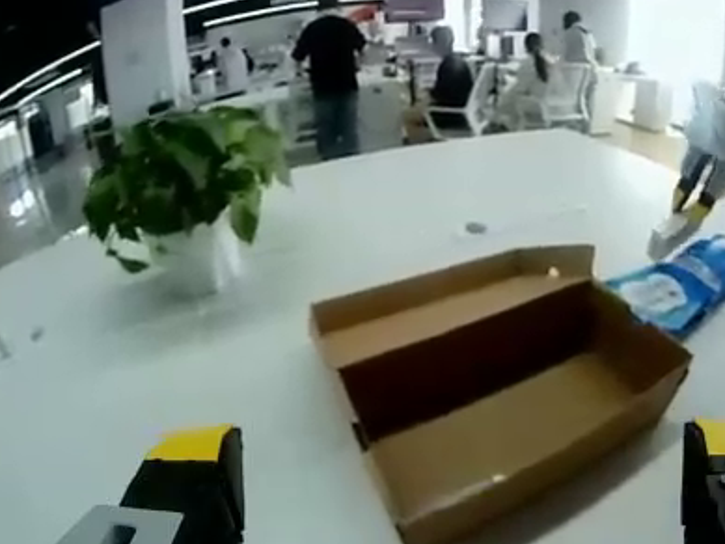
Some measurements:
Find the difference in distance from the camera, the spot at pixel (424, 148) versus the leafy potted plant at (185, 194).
Roughly 0.66 m farther from the camera.
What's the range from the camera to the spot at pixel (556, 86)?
2.63 m.
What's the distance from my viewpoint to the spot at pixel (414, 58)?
Roughly 3.03 m from the viewpoint.
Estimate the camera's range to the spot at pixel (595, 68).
Approximately 2.74 m.
